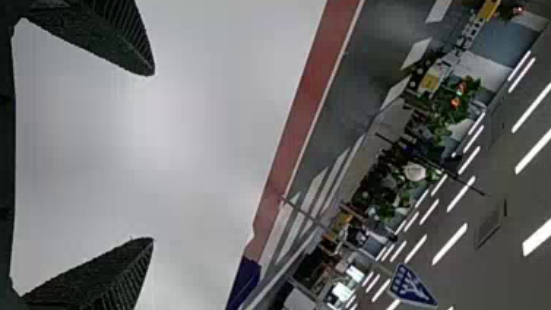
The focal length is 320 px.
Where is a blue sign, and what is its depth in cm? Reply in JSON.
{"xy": [408, 290], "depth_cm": 317.5}
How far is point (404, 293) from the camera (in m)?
3.131
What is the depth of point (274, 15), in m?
0.366
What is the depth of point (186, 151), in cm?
36.7
